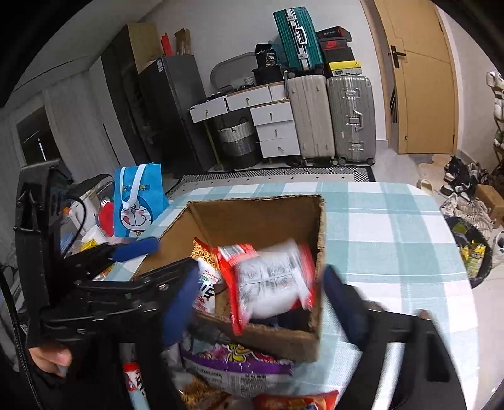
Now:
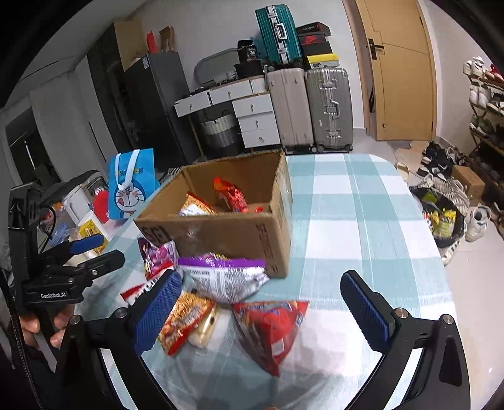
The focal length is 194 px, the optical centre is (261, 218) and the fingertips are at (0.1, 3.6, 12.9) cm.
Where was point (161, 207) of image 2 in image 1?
[164, 253]
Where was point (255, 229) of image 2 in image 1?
[289, 345]
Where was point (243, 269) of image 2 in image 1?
[265, 376]
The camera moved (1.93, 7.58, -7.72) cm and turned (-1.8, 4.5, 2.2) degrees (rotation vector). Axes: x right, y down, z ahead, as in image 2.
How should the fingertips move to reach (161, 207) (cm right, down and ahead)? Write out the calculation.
Same point in image 1: (164, 253)
Lens distortion: too large to triangulate
Depth by eye ~ 31.0 cm
Right of the camera ~ -17.7 cm
Down from the camera ~ -1.8 cm
From the fingertips = (right, down, depth) - fingertips = (-17.7, -1.8, 31.0) - (0.1, 3.6, 12.9) = (-17.8, -5.4, 18.1) cm
Is that point where the fingertips would close? no
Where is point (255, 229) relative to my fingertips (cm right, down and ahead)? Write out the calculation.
Same point in image 1: (289, 345)
Lens distortion: too large to triangulate
Depth by eye ~ 20.5 cm
Right of the camera = (x - centre x) * depth / focal length = (255 - 261) * 20.5 / 194 = -0.6 cm
Down from the camera = (y - centre y) * depth / focal length = (229 - 218) * 20.5 / 194 = 1.2 cm
From the fingertips = (right, down, depth) - fingertips = (-0.6, 1.2, 20.5) - (0.1, 3.6, 12.9) = (-0.7, -2.4, 7.6) cm
Is that point where the fingertips would close? no
